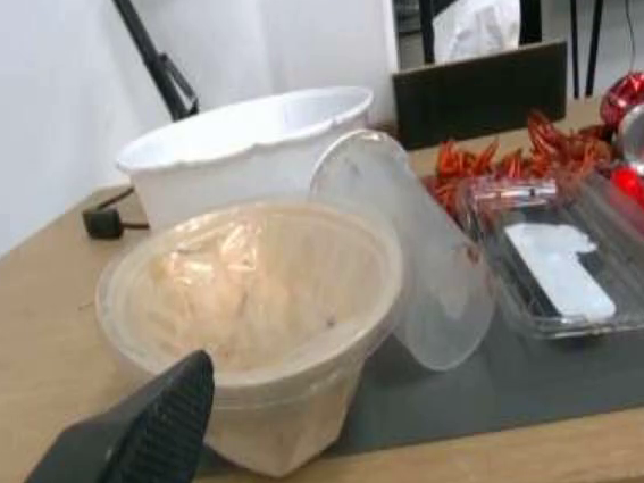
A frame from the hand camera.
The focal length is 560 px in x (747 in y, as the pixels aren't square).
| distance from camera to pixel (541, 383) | 10.2 inches |
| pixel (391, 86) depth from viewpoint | 30.3 inches |
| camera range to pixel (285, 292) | 13.3 inches |
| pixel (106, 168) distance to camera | 34.9 inches |
